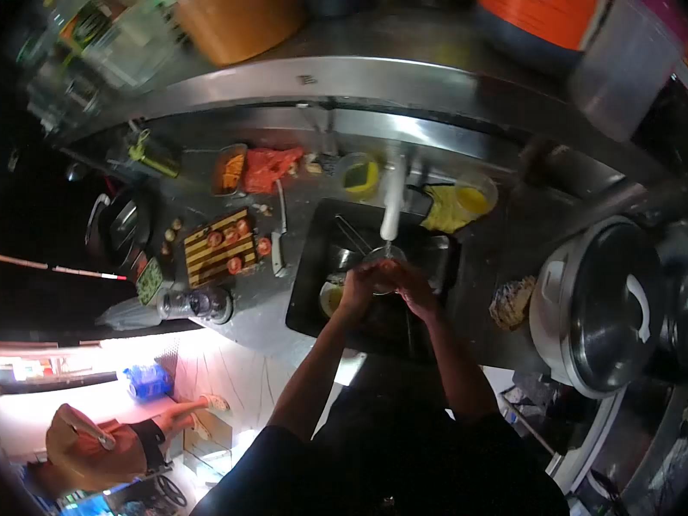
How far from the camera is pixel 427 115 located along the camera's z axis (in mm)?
531

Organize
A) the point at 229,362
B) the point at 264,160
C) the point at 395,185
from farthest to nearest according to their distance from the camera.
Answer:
the point at 229,362 > the point at 264,160 > the point at 395,185

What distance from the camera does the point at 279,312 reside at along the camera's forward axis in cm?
77.6

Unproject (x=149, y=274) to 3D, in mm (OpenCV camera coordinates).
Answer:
(-767, 68, 836)

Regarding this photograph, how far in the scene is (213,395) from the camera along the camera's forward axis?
1.701 meters

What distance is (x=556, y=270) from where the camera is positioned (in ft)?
1.434

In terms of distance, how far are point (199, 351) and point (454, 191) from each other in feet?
7.044

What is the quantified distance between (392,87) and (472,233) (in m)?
0.452

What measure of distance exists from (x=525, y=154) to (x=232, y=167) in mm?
921

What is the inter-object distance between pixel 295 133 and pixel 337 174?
0.665 feet

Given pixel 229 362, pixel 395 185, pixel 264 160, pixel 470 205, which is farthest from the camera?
pixel 229 362

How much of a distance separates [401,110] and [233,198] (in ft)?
2.075

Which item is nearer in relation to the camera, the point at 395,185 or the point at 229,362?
the point at 395,185

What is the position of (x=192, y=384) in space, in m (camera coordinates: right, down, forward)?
(-1.311, 1.090, 1.813)

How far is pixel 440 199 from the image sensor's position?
708 mm

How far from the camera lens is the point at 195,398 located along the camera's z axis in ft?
5.828

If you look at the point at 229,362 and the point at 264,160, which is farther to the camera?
the point at 229,362

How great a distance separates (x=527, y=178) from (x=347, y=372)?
0.727 metres

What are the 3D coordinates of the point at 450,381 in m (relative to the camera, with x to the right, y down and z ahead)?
(0.202, 0.239, 0.439)

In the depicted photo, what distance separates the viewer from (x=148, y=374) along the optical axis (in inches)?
65.85

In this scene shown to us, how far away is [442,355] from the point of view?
469mm

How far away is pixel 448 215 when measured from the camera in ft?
2.306
